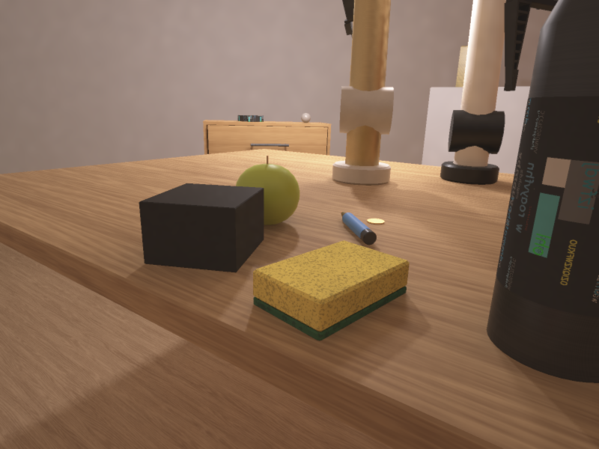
- Distance of the box located at (203, 226) from the lens?
- 34.1 centimeters
- Between the point at (148, 244) and the marker located at (359, 228), what's closest to the camera?
- The point at (148, 244)
- What's the depth to the sponge located at (329, 286)?
- 26.1 centimeters
